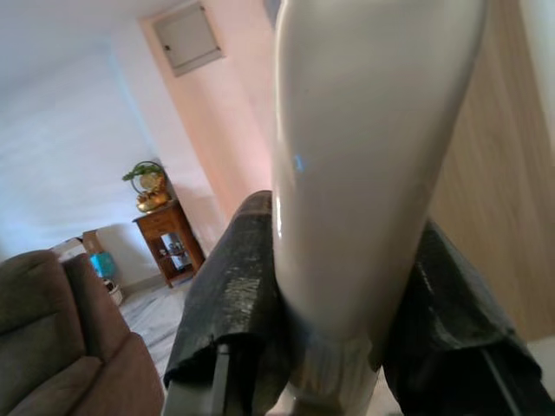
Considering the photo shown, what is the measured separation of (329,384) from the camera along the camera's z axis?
6.7 centimetres

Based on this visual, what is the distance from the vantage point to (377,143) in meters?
0.065

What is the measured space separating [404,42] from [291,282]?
0.145 feet

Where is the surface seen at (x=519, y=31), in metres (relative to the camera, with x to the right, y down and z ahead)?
(0.636, -0.456, 0.929)

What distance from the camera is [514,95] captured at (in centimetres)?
96.3

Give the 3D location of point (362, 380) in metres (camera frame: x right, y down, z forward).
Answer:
(0.017, 0.036, 0.070)

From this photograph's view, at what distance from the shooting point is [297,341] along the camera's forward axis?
0.203ft

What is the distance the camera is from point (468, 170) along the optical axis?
3.323 feet

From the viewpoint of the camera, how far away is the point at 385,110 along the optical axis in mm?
62

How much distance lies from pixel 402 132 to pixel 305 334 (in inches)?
1.54

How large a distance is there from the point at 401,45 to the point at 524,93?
1.147 meters

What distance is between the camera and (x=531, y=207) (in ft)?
3.367

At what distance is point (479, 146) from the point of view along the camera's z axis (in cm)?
99.6

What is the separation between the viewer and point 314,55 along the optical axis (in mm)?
62

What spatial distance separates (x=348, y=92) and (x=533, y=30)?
1.165 meters

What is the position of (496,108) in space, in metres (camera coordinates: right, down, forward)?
(0.603, -0.264, 0.972)
